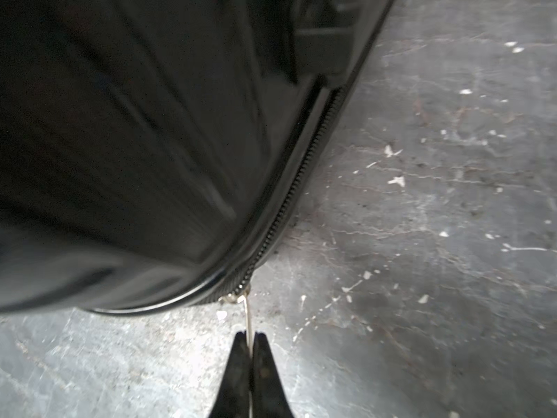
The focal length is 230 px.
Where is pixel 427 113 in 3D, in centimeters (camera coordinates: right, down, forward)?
(12.0, -7.3, 20.3)

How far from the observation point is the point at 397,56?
0.222 m

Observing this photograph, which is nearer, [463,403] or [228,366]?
[228,366]

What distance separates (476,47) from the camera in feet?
0.701

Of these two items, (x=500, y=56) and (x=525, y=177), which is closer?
(x=525, y=177)

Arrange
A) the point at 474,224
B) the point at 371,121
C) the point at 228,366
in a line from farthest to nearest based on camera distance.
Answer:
the point at 371,121 > the point at 474,224 > the point at 228,366

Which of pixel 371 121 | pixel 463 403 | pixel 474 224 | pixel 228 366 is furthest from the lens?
pixel 371 121

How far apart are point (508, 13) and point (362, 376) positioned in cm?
29.8

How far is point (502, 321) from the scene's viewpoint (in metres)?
0.160

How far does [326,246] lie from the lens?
0.184 metres

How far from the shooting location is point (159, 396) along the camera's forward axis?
0.558 feet

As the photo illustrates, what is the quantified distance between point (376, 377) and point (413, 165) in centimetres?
14.5

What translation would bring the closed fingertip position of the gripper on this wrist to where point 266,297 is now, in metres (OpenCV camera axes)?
(-0.002, 0.013, 0.085)

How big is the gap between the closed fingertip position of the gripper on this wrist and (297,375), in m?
0.092

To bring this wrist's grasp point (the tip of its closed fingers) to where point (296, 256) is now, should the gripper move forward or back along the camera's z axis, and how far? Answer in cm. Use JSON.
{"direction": "forward", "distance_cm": 9.1}

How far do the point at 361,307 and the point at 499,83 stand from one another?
19.8cm

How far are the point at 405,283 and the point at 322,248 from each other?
5.9 centimetres

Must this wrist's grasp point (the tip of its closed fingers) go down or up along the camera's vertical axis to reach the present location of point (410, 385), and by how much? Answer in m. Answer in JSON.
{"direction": "down", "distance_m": 0.053}

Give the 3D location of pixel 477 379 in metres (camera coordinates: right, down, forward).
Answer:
(0.119, 0.096, 0.154)

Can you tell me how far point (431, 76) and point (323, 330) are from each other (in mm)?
213

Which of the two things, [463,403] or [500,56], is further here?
[500,56]

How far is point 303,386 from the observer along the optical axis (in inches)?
6.37

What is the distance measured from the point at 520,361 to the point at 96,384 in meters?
0.297

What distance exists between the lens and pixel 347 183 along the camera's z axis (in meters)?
0.196

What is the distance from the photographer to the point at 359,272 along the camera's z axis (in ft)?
0.581

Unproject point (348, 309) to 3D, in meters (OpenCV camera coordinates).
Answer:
(0.049, 0.067, 0.171)

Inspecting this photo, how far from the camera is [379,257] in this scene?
17.8cm
